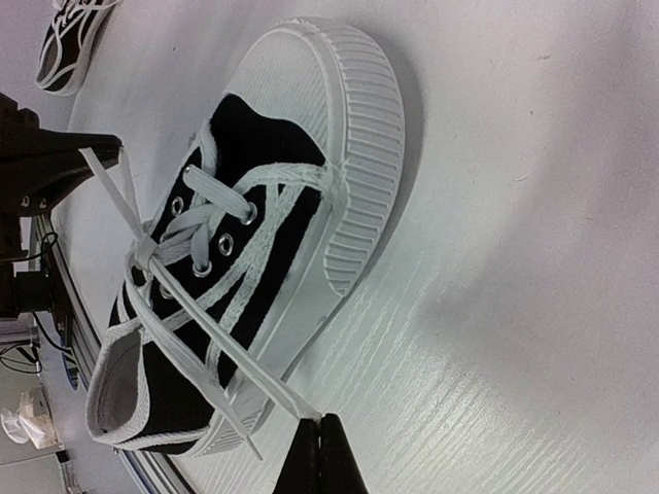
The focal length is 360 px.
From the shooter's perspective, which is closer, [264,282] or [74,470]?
[264,282]

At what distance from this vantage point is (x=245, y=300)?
0.129 metres

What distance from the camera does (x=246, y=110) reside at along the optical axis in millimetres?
140

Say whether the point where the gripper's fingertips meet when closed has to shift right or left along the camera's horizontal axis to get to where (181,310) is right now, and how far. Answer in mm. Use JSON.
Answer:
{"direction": "left", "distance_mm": 59}

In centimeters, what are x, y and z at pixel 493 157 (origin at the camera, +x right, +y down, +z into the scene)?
(6.4, -3.4, 12.0)

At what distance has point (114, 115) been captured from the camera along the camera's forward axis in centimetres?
33.2

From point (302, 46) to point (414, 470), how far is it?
0.188 metres

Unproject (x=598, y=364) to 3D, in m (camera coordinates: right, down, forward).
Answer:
(0.100, 0.042, 0.096)

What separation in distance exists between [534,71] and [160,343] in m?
0.174

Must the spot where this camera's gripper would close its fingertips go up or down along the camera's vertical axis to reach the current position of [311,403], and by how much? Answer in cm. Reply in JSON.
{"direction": "down", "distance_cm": 2.9}

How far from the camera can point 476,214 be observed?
0.411ft

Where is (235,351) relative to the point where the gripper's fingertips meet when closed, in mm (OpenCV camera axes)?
(-29, -20, 9)

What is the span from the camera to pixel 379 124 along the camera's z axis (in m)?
0.119

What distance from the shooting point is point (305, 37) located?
12.2cm

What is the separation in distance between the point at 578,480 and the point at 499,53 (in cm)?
17.5

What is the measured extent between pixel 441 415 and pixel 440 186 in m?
0.094

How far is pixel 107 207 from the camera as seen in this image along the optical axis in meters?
0.331

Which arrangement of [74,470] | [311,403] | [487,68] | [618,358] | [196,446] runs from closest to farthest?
[618,358] → [487,68] → [196,446] → [311,403] → [74,470]

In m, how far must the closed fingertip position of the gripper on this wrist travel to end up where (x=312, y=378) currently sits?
0.079

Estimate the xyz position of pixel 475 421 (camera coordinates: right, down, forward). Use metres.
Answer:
(0.062, 0.070, 0.123)

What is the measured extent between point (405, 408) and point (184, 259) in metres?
0.112

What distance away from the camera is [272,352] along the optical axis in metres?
0.137

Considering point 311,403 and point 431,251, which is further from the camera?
point 311,403

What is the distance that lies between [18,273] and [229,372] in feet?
1.588

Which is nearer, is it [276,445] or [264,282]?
[264,282]

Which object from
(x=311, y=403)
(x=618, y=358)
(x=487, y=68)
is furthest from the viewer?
(x=311, y=403)

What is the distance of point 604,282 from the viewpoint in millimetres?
96
